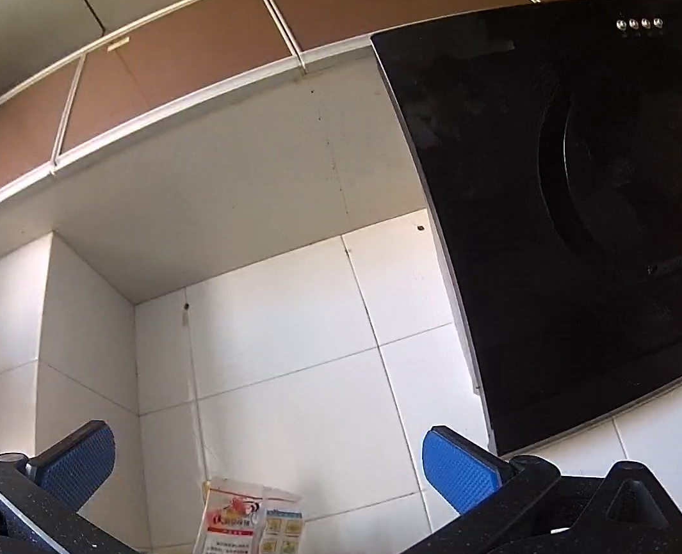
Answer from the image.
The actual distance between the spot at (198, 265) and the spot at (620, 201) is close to 0.733 metres.
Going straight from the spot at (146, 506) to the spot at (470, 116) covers 0.785 metres.
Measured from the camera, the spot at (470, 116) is 0.602 metres away.
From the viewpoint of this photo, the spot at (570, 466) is 0.611 metres away.
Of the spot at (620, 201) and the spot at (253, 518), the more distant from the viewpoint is the spot at (620, 201).
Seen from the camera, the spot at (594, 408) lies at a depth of 0.599 metres.
